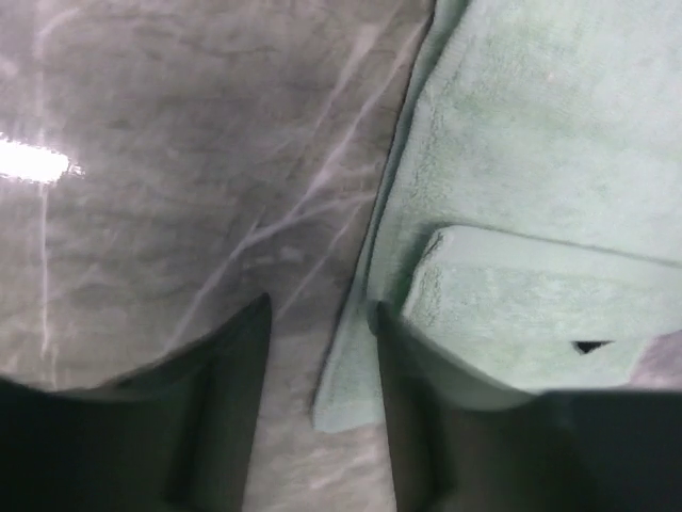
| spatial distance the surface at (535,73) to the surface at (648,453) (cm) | 15 |
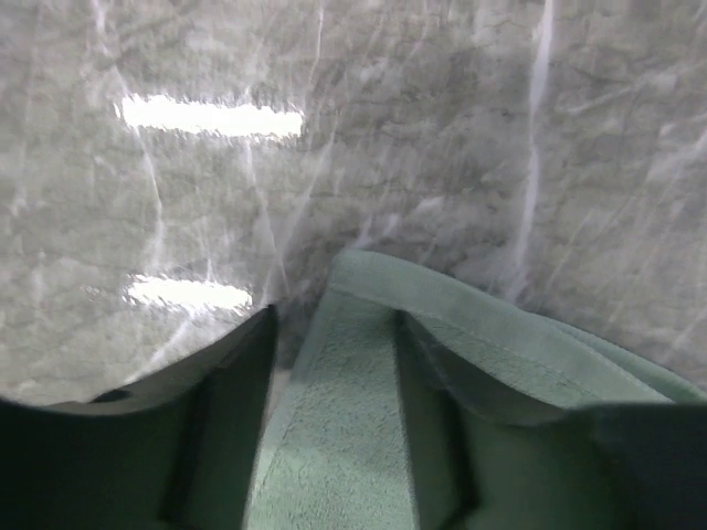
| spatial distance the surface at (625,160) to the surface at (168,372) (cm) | 15 |
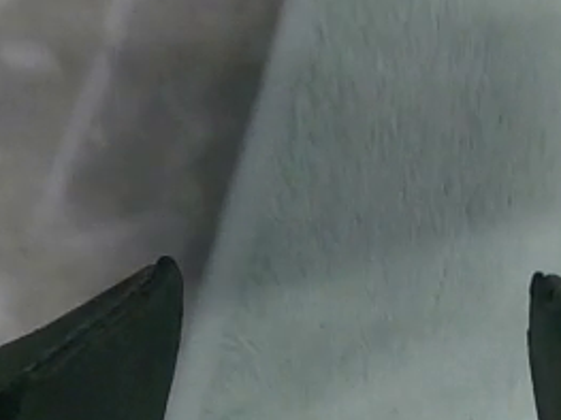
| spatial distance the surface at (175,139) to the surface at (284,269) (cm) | 4 |
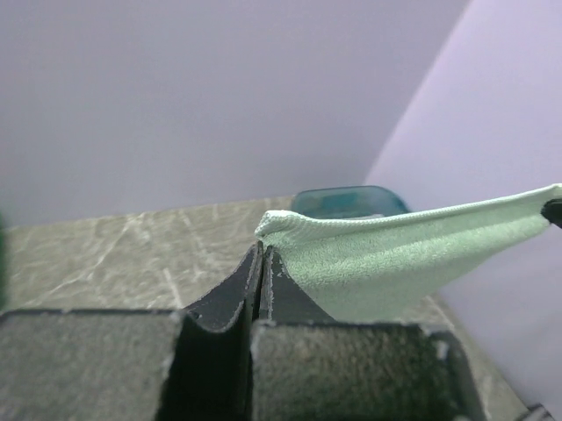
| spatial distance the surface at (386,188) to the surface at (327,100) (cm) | 38 |
